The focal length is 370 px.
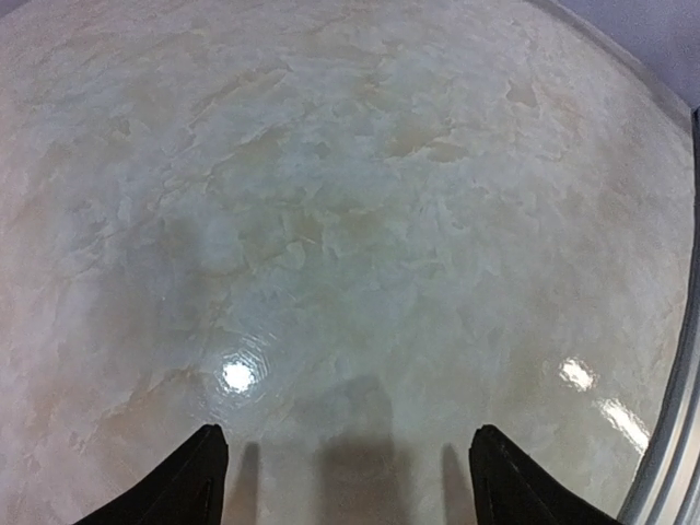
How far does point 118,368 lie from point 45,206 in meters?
0.10

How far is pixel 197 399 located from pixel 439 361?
101 millimetres

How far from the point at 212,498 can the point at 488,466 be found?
0.07 m

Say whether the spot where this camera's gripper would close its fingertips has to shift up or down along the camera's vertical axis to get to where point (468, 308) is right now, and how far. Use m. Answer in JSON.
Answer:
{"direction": "up", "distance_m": 0.029}

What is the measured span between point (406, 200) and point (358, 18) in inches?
7.43

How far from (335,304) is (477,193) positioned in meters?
0.10

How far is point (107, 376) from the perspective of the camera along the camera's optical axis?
12.8 cm

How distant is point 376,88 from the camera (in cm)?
22.4

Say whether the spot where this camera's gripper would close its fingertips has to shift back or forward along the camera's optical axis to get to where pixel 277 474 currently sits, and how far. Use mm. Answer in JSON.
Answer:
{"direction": "forward", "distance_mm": 30}

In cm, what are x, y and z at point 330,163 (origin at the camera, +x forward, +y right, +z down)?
(19.0, -0.9, -4.9)

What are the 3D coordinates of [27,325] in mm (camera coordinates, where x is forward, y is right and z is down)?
(129, -151, 32)

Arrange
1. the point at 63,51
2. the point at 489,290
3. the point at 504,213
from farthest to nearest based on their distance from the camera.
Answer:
the point at 63,51, the point at 504,213, the point at 489,290

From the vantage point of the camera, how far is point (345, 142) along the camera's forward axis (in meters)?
0.20

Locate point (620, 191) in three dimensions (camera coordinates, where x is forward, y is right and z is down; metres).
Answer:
(0.221, 0.201, -0.048)

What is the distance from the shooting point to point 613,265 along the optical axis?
0.19 metres

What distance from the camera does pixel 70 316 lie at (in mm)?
135

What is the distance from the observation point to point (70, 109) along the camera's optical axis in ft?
0.62

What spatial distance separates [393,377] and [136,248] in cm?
12.9

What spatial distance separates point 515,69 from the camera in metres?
0.27

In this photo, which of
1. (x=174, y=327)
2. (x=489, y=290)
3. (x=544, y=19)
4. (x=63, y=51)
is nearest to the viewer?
(x=174, y=327)

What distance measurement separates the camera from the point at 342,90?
218 mm

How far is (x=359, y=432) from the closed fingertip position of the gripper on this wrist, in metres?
0.04

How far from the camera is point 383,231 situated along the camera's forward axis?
0.577 ft

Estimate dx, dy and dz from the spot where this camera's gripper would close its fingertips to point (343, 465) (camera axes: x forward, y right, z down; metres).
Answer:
(0.035, -0.002, 0.027)

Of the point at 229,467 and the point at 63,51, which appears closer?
the point at 229,467

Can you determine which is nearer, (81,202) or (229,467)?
(229,467)

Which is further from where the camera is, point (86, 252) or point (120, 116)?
point (120, 116)
